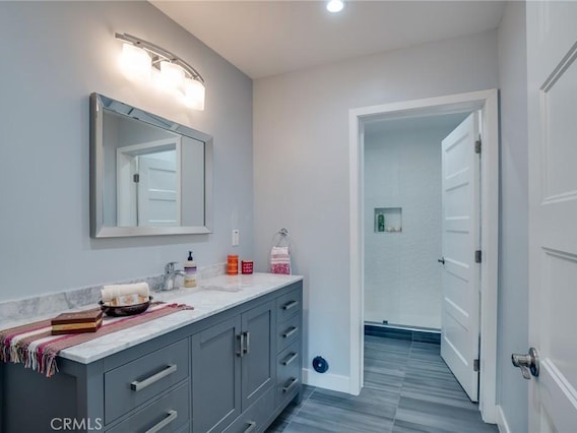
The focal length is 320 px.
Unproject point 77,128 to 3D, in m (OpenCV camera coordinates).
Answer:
(-0.98, -0.41, 1.50)

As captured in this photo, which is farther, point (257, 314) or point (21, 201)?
point (257, 314)

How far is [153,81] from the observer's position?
73.5 inches

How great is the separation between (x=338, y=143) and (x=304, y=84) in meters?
0.59

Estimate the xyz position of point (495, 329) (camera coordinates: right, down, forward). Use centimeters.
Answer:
(133, 73, 205)

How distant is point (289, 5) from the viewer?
187 centimetres

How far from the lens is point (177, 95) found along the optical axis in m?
2.01

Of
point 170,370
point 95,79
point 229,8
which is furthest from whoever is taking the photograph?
point 229,8

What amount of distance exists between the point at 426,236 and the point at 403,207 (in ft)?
1.41

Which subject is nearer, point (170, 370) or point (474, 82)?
point (170, 370)

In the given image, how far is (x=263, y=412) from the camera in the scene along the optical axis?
1855mm

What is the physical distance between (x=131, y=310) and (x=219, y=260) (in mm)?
1048

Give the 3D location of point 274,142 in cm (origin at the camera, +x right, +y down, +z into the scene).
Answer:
(-12, -63, 274)

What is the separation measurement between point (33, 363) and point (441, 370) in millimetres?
2932

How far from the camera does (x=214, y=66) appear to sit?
2.38 metres

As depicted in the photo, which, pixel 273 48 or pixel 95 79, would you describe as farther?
pixel 273 48

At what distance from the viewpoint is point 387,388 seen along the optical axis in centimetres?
251

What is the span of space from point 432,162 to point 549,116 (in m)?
3.29

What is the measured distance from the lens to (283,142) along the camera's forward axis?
270cm

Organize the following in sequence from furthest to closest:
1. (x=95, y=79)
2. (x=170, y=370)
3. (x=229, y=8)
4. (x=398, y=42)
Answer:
1. (x=398, y=42)
2. (x=229, y=8)
3. (x=95, y=79)
4. (x=170, y=370)

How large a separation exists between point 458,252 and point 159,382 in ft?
7.66

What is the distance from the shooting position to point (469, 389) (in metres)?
2.33

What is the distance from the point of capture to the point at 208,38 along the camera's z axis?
86.7 inches
